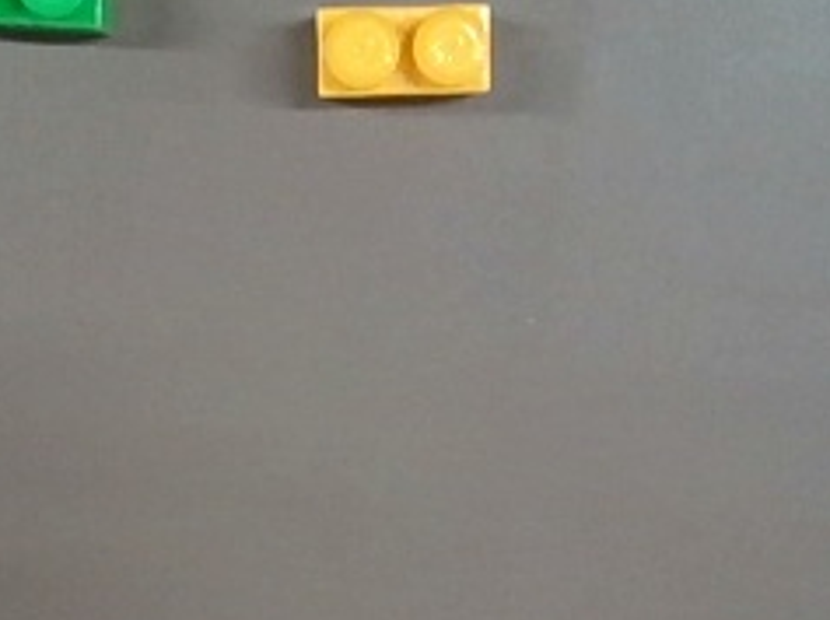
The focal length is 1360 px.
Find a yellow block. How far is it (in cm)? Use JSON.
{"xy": [376, 50], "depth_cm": 47.6}
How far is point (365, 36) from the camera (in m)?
0.476
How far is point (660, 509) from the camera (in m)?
0.561
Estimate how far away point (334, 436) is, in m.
0.556
